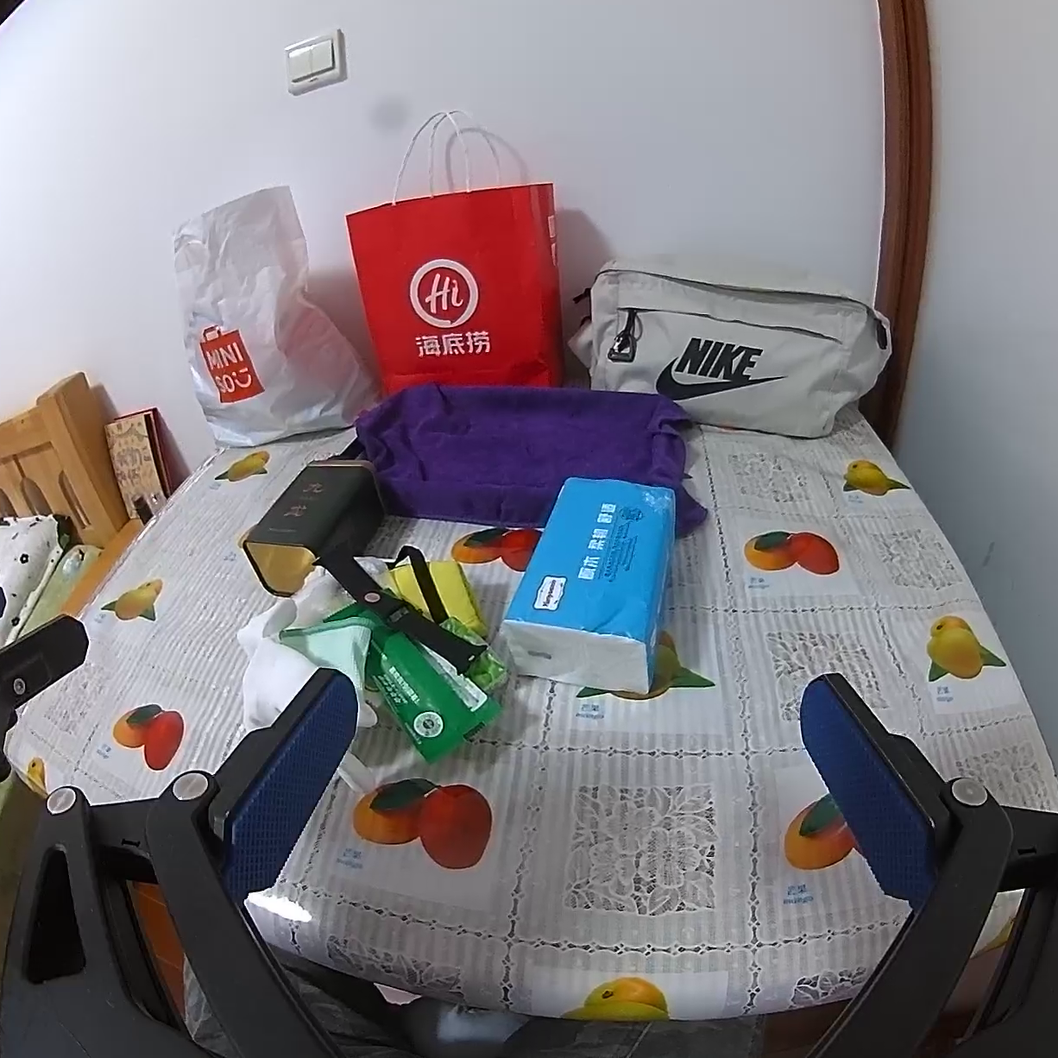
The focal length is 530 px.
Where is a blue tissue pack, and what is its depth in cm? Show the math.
Pixel: (583, 615)
Endpoints: (525, 571), (664, 592)
Size in the image = √((664 - 525)² + (592 - 571)²) = 141 px
Actual size ≈ 9.0 cm
Distance from the camera = focal length · actual size / size in the image = 530 · 9.0 / 141 = 33.8 cm
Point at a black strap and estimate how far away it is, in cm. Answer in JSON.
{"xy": [343, 569], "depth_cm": 35.1}
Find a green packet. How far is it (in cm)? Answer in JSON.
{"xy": [439, 705], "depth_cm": 29.0}
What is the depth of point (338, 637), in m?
0.301
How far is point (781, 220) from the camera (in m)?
0.608
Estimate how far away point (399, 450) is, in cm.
56.7
